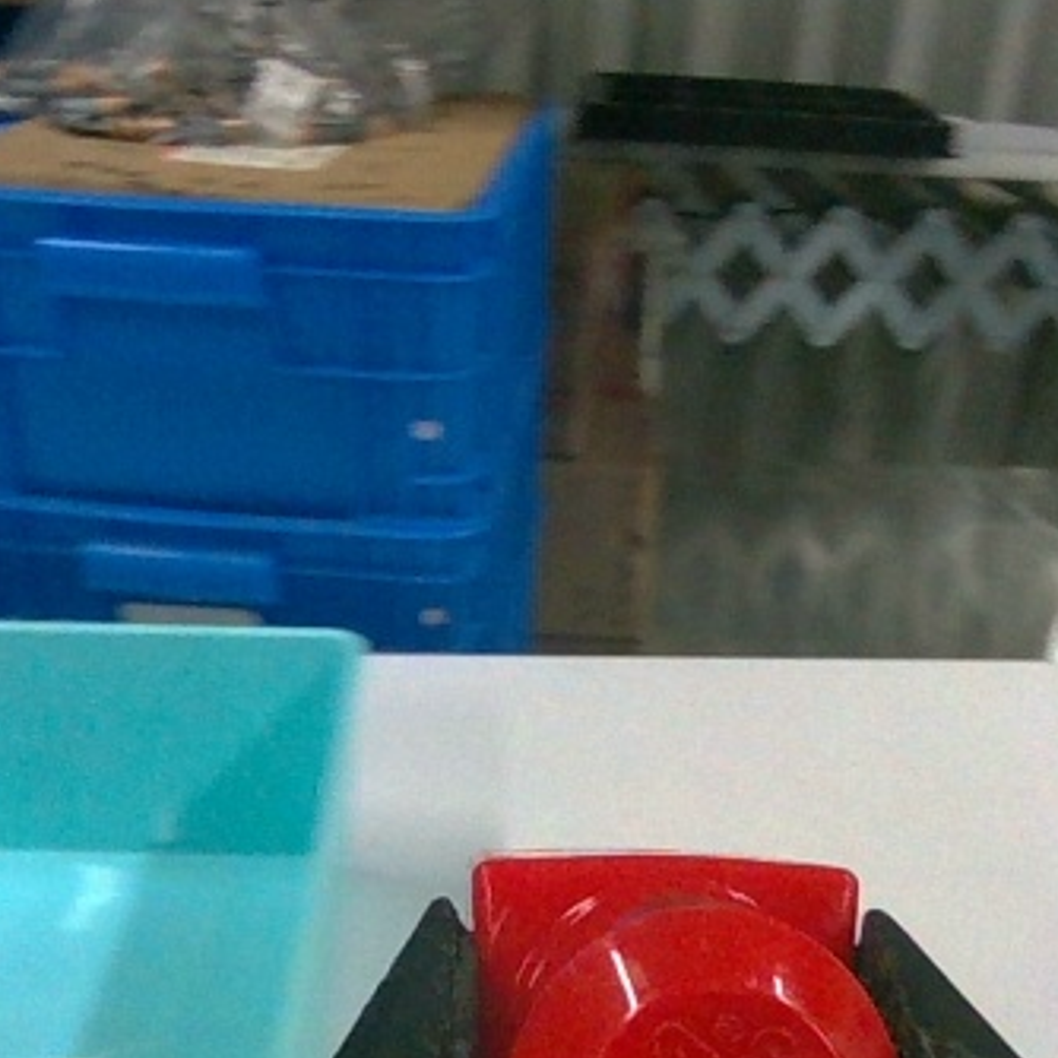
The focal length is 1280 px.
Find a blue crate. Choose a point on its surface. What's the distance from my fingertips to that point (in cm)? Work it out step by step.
Where the fingertips would meet: pixel (642, 961), depth ~ 10.1 cm
Blue crate: pixel (159, 353), depth ~ 62.2 cm
Forward = object depth - fingertip depth = 62.2 - 10.1 = 52.1 cm
Right of the fingertips ~ -18.9 cm
Down from the fingertips ~ -18.0 cm
Straight-line distance = sqrt(forward**2 + right**2 + down**2) = sqrt(52.1**2 + (-18.9)**2 + (-18.0)**2) = 58.3 cm
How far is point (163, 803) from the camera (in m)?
0.483
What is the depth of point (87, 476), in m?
0.661
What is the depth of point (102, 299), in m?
0.610
